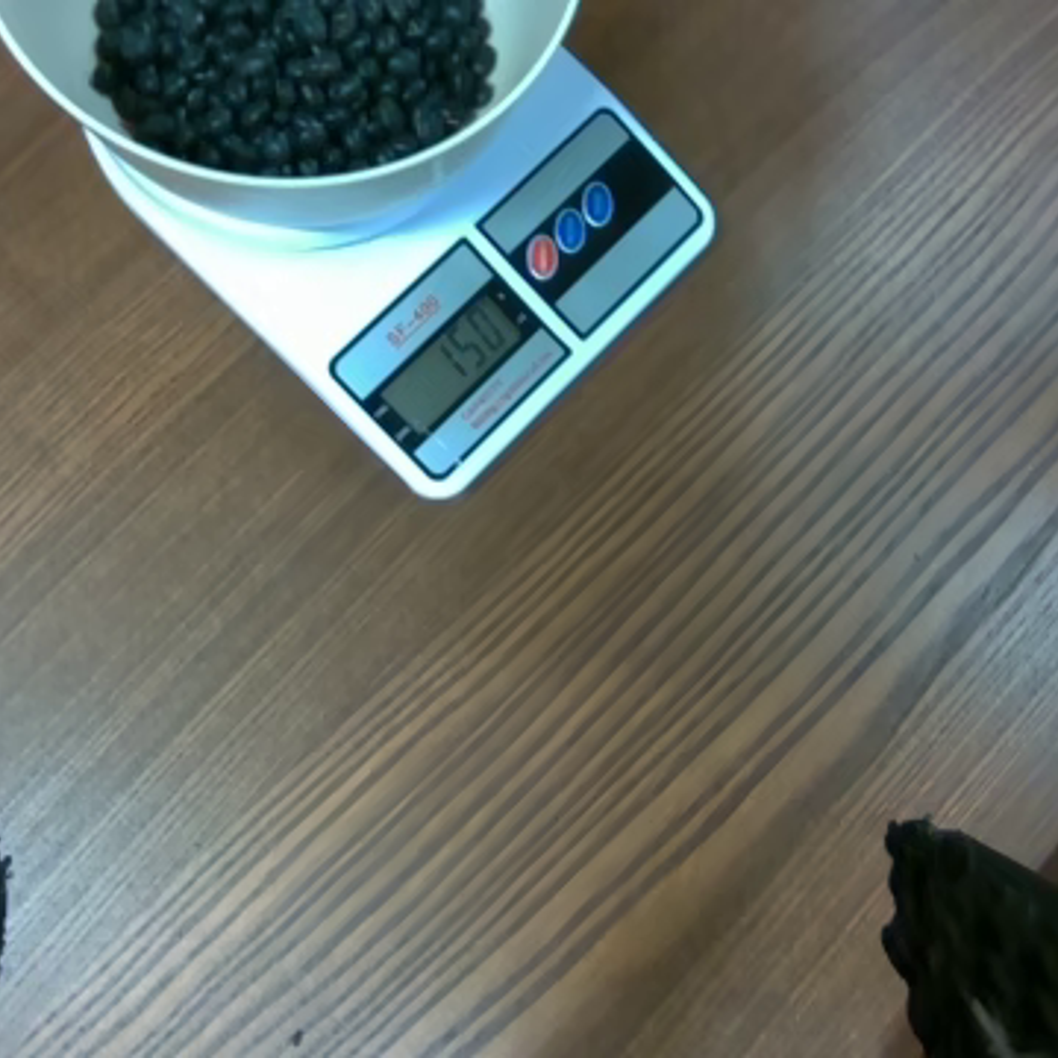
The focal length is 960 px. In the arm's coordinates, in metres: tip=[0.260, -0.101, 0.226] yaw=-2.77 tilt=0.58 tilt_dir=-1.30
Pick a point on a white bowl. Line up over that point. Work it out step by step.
White bowl: at (277, 204)
Going straight down, the gripper lands at: (421, 710)
Error right in the picture ≈ -0.043 m
Error up in the picture ≈ 0.142 m
Picture right, in the arm's axes = (cos(yaw), sin(yaw)) = (cos(-2.77), sin(-2.77)) = (-0.932, -0.363)
Picture up, in the arm's axes = (-sin(yaw), cos(yaw)) = (0.363, -0.932)
Move = error right × picture right + error up × picture up = -0.043 × (-0.932, -0.363) + 0.142 × (0.363, -0.932) = (0.092, -0.117) m
Target = tip + move = (0.260, -0.101) + (0.092, -0.117) = (0.352, -0.218) m
Distance to move = √(0.092² + (-0.117)²) = 0.149 m
Lined up before moving (within 0.02 m)? 0.149 ≥ 0.02, so no
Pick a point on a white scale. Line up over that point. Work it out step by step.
White scale: at (442, 321)
Going straight down, the gripper lands at: (421, 710)
Error right in the picture ≈ 0.004 m
Error up in the picture ≈ 0.132 m
Picture right, in the arm's axes = (cos(yaw), sin(yaw)) = (cos(-2.77), sin(-2.77)) = (-0.932, -0.363)
Picture up, in the arm's axes = (-sin(yaw), cos(yaw)) = (0.363, -0.932)
Move = error right × picture right + error up × picture up = 0.004 × (-0.932, -0.363) + 0.132 × (0.363, -0.932) = (0.044, -0.124) m
Target = tip + move = (0.260, -0.101) + (0.044, -0.124) = (0.304, -0.225) m
Distance to move = √(0.044² + (-0.124)²) = 0.132 m
Lined up before moving (within 0.02 m)? 0.132 ≥ 0.02, so no
